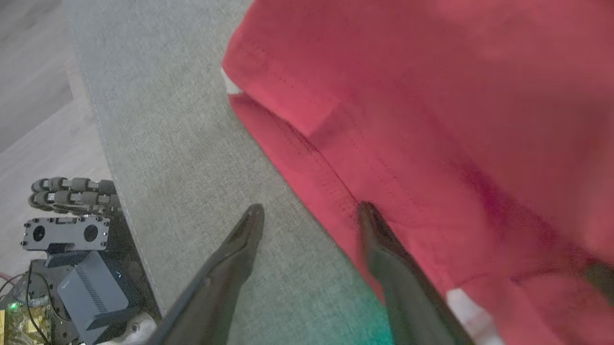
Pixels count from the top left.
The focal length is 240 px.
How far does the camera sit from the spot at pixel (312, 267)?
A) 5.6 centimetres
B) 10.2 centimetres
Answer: B
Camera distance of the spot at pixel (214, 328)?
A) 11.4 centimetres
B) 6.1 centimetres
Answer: B
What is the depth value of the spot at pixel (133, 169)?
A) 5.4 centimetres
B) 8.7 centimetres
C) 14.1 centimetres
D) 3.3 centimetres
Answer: C
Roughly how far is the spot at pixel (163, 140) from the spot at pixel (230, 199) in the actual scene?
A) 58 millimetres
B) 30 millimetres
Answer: A
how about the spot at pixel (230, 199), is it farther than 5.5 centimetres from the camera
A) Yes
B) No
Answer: A
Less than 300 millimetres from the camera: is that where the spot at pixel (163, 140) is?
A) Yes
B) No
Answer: A
